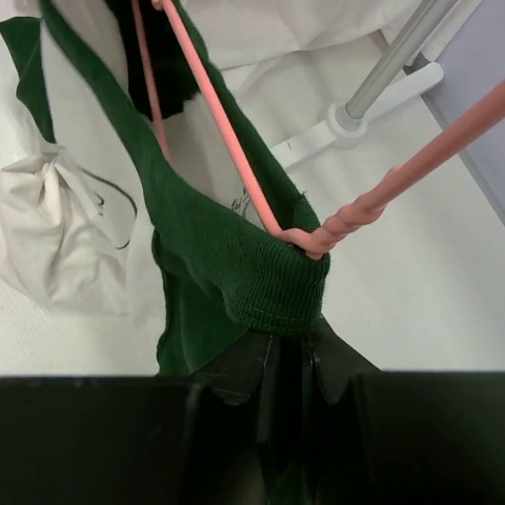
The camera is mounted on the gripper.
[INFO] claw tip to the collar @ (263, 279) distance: 41 mm.
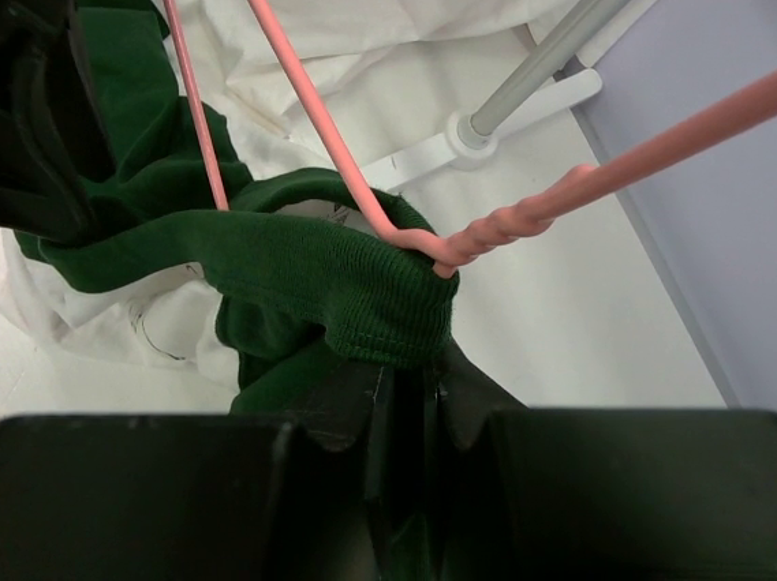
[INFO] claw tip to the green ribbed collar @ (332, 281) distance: 37 mm.
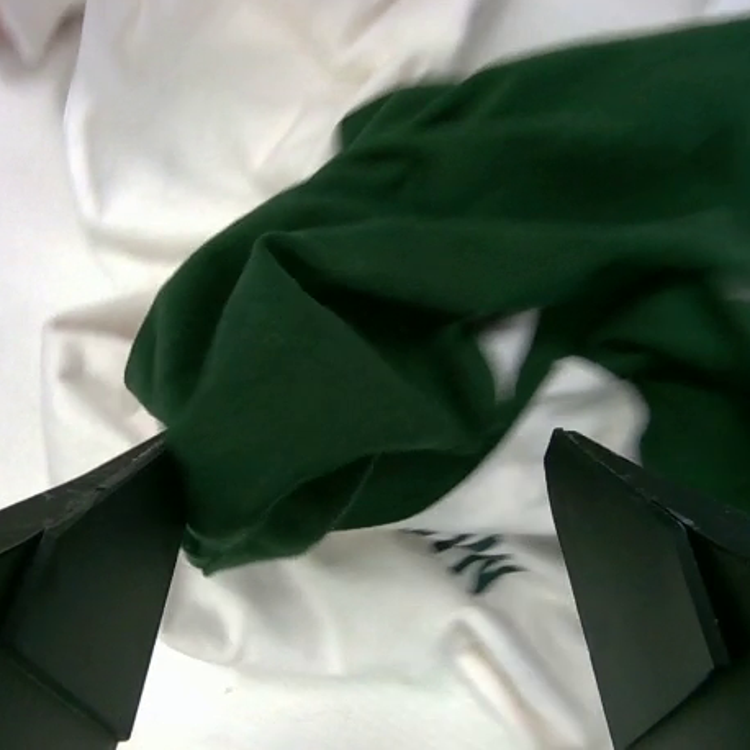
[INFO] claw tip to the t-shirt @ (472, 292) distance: 53 mm.
